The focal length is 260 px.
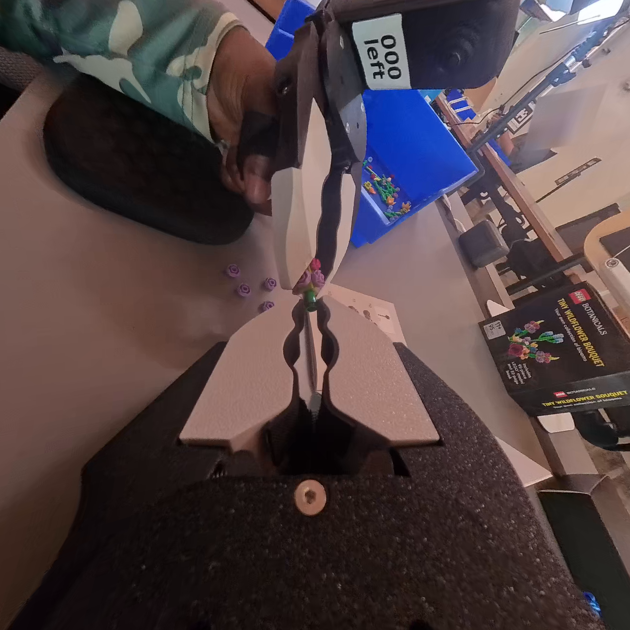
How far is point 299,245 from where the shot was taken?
0.425 feet

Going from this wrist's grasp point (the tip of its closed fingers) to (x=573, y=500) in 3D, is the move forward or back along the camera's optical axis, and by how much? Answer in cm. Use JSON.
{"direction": "forward", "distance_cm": 12.9}

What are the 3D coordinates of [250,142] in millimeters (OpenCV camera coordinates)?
(-32, -86, 132)

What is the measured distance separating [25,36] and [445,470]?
0.291m

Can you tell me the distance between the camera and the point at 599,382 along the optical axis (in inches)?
11.98

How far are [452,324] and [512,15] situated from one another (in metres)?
0.304

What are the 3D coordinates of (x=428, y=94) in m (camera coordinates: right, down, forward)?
(0.283, -0.552, 0.661)

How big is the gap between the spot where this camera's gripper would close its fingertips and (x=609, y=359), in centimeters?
37.2

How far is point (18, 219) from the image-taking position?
131 millimetres

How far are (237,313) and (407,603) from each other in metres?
0.161

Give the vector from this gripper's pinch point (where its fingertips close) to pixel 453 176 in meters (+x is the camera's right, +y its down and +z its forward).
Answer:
(0.233, -0.224, 0.296)

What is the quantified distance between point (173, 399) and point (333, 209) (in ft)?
0.448

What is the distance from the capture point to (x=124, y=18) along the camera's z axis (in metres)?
0.145

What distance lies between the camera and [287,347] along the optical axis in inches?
3.72

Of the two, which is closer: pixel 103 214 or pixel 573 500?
pixel 103 214

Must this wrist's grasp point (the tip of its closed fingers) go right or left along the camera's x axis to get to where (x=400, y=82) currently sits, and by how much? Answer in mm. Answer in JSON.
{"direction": "right", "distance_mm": 55}

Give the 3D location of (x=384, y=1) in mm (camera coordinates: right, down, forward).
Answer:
(36, -160, 135)

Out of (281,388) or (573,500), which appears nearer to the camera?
(281,388)

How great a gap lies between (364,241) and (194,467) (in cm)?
27.2

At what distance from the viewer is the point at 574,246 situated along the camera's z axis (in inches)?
82.98

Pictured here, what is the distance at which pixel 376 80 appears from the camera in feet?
0.559

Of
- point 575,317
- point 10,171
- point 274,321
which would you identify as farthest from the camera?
point 575,317

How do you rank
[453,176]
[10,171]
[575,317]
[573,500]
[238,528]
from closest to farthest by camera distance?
[238,528], [10,171], [573,500], [575,317], [453,176]

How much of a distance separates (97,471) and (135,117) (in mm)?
212

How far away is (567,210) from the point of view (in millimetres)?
3582

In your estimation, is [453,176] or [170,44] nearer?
[170,44]

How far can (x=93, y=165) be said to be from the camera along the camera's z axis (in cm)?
15.0
